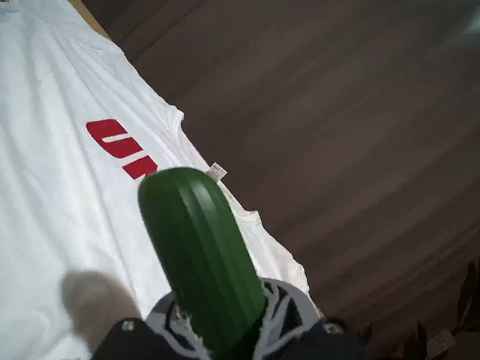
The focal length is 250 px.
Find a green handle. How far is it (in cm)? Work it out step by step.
Location: (192, 228)
Opposite edges: (168, 169), (239, 343)
Apparent size = sqrt((239 - 168)**2 + (343 - 169)**2) = 188 px
Actual size ~ 6.7 cm
Depth = focal length * actual size / apparent size = 250 * 6.7 / 188 = 8.9 cm
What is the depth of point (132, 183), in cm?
19.1
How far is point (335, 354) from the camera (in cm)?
6.6
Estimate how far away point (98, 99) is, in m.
0.220
